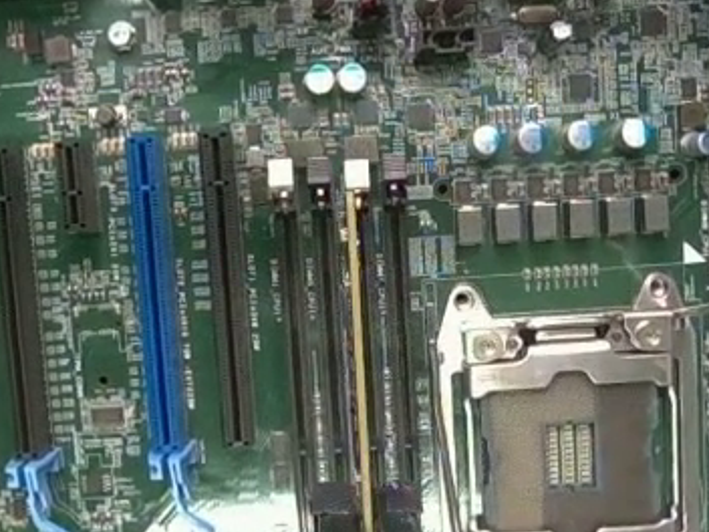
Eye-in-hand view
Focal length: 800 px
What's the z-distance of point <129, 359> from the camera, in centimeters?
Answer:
~22.8 centimeters
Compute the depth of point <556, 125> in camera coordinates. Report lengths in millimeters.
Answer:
~226 millimeters
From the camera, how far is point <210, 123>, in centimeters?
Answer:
~22.4 centimeters
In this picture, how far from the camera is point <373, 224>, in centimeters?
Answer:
~22.6 centimeters
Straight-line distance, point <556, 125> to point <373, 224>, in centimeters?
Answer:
~5.9 centimeters
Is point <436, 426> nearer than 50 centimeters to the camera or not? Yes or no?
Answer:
yes
